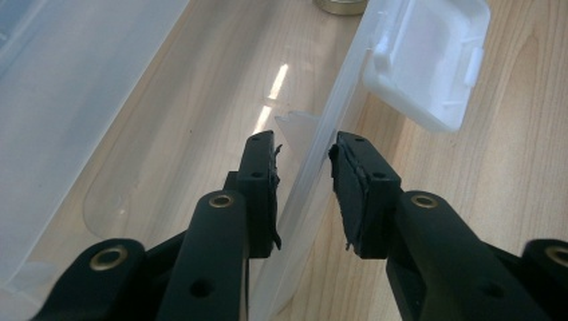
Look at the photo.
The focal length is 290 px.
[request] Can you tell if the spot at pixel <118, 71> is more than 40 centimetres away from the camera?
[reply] No
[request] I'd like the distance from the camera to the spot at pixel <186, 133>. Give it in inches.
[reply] 8.7 inches
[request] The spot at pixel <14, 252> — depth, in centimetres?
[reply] 22.2 centimetres
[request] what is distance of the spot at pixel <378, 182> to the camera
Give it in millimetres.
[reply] 76 millimetres
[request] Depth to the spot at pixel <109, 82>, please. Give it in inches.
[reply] 10.0 inches
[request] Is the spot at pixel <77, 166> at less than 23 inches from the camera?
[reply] Yes
